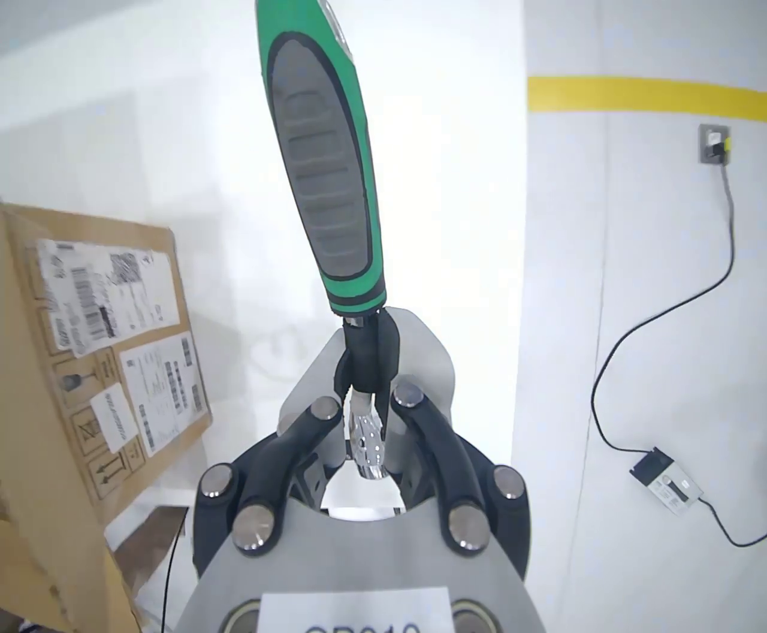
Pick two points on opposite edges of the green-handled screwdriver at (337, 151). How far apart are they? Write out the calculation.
True size ≈ 2.3 cm
Endpoints: (284, 164), (369, 144)
Size in the image = √((369 − 284)² + (164 − 144)²) = 87 px
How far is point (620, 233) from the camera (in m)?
0.83
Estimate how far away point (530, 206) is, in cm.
83.4
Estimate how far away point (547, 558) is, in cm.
104.8
